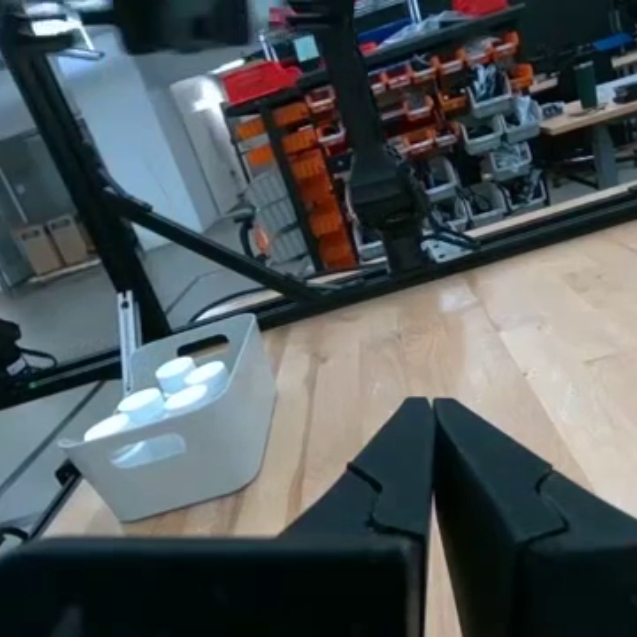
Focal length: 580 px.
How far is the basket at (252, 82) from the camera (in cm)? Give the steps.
True span ≈ 33.4 cm
Edges: (226, 89), (295, 68)
Span in pixels = sqrt((295 - 226)^2 + (89 - 68)^2) = 72 px
Distance = focal length * true span / span in pixels = 580 * 33.4 / 72 = 269.1 cm
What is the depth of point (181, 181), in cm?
544.2
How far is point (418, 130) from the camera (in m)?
2.582
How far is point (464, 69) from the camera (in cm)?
247.8
